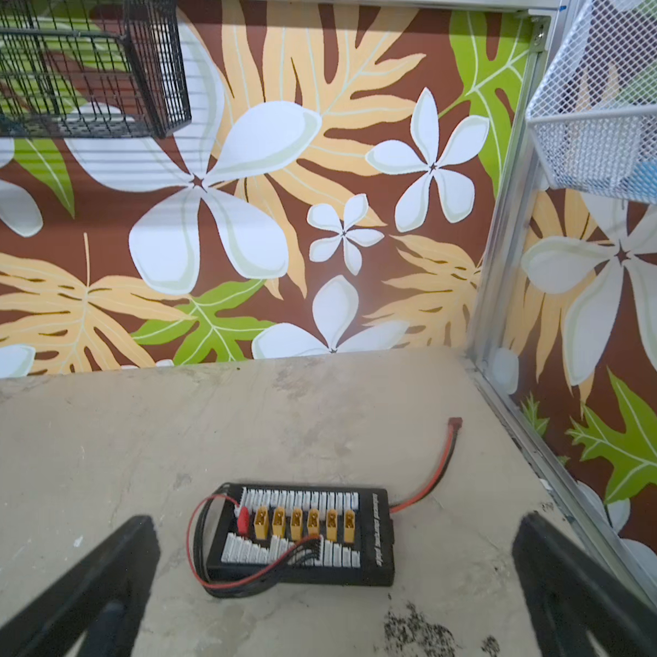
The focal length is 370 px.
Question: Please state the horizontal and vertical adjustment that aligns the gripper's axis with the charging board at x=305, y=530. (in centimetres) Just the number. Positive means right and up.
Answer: -2.4, -17.7

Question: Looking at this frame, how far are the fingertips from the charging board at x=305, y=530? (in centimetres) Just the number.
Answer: 22.2

